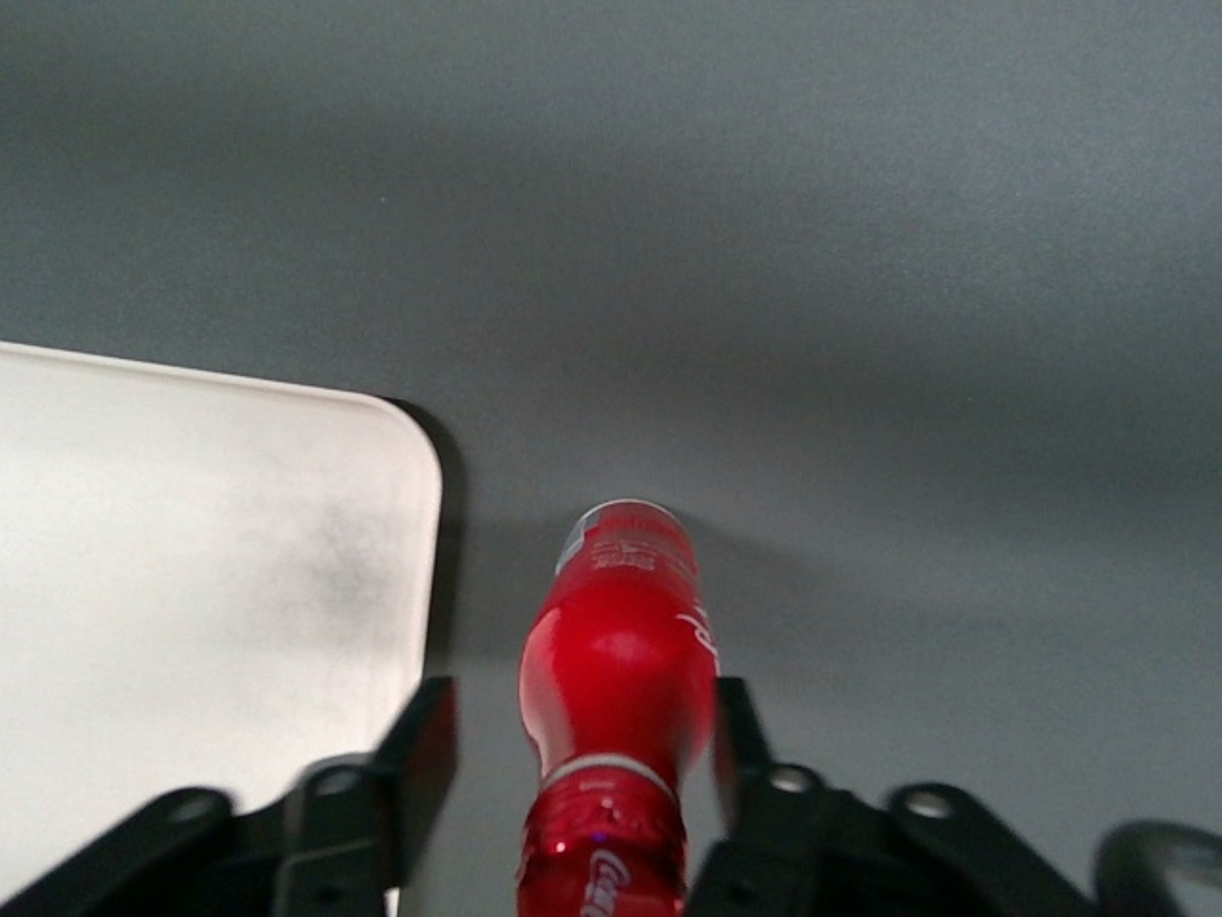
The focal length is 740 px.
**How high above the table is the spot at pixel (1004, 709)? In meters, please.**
0.000

